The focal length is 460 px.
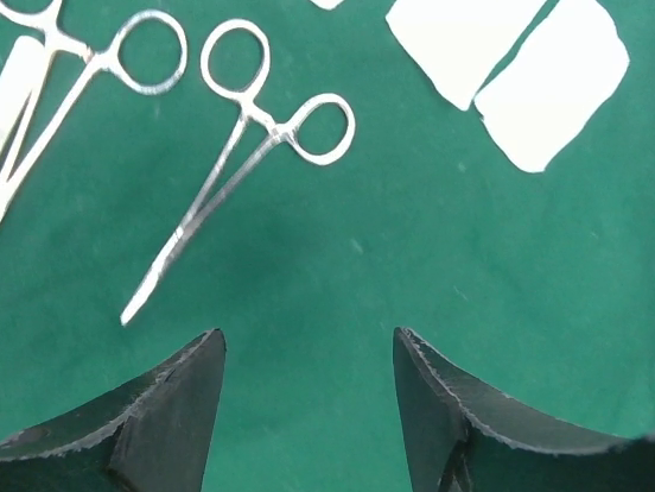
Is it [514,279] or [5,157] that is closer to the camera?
[5,157]

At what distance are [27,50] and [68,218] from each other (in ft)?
0.19

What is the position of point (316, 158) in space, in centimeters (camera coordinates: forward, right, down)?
(19.4, -0.5, -3.6)

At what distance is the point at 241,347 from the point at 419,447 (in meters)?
0.12

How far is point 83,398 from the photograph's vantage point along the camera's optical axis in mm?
196

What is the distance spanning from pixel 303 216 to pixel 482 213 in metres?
0.09

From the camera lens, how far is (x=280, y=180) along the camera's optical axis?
0.635 ft

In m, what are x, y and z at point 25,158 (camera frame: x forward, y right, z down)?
(0.168, -0.109, -0.031)

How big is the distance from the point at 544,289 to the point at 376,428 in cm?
11.5

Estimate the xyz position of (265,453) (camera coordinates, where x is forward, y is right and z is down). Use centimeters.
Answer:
(22.6, -3.1, 10.2)

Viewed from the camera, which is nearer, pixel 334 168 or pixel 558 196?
pixel 334 168

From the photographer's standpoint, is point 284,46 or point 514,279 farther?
point 514,279

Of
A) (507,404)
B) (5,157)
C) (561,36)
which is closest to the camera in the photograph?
(507,404)

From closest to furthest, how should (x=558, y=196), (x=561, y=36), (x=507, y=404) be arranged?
(x=507, y=404) → (x=561, y=36) → (x=558, y=196)

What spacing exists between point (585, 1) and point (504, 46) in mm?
45

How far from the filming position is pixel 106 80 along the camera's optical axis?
6.62 inches

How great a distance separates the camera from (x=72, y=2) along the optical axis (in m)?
0.16

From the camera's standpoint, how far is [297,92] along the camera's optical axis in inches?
7.32

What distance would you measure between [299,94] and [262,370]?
0.12 metres

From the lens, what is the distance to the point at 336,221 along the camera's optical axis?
20.4 centimetres

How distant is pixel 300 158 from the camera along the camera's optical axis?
0.19m

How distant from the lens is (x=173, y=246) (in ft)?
0.62

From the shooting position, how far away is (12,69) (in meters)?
0.16
